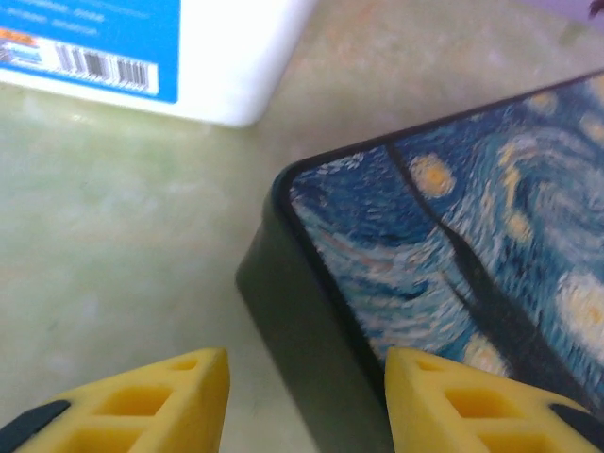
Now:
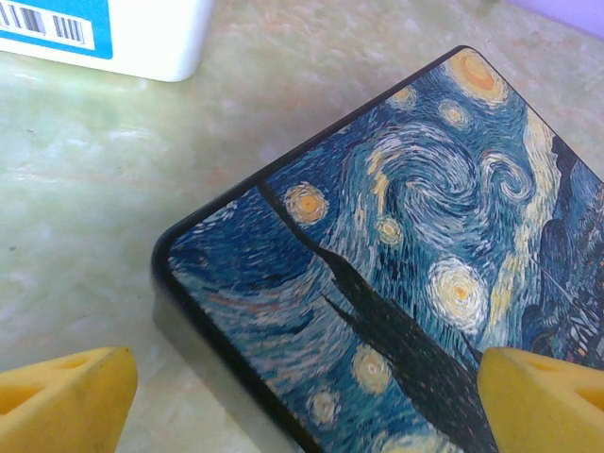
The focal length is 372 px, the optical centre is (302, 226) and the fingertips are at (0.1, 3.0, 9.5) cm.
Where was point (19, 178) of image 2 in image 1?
[66, 240]
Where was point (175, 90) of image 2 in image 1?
[238, 135]
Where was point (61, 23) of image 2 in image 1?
[126, 67]
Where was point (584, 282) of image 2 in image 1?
out of view
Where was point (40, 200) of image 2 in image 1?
[87, 267]
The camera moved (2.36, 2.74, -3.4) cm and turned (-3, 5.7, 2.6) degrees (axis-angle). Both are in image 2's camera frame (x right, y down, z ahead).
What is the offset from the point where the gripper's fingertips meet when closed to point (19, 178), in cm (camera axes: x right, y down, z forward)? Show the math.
In image 1: (66, 240)
Lens distortion: small
Without the rotation = (66, 240) rotated by (3, -5.7, -2.6) degrees = (11, 233)
Shift in y = 233 - 178 = 55 px
Pixels from centre = 233 - 226 = 7 px
Depth = (focal length × move down - pixels from centre × move ahead) / shift = (372 × 2.74 - 7 × (-3.4)) / 55 = (1019.28 - (-23.8)) / 55 = 1043.08 / 55 = 19.0 cm
Right of the camera ≈ -14.7 cm
Down from the camera ≈ -2.4 cm
From the fingertips = (right, down, depth) - fingertips = (-14.7, -2.4, 19.0) - (0.1, 3.0, 9.5) = (-14.8, -5.4, 9.5) cm
Between the fingers? no
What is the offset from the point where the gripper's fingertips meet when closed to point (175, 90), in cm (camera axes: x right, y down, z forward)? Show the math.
In image 1: (238, 135)
Lens distortion: small
Without the rotation = (238, 135) rotated by (3, -5.7, -2.6) degrees = (193, 116)
Shift in y = 116 - 90 = 26 px
Pixels from centre = 116 - 226 = -110 px
Depth = (focal length × move down - pixels from centre × move ahead) / shift = (372 × 2.74 - (-110) × (-3.4)) / 26 = (1019.28 - 374) / 26 = 645.28 / 26 = 24.8 cm
Right of the camera = (x - centre x) × depth / focal length = (175 - 302) × 24.8 / 372 = -8.5 cm
Down from the camera = (y - centre y) × depth / focal length = (90 - 226) × 24.8 / 372 = -9.1 cm
From the fingertips = (right, down, depth) - fingertips = (-8.5, -9.1, 24.8) - (0.1, 3.0, 9.5) = (-8.6, -12.1, 15.3) cm
Between the fingers? no
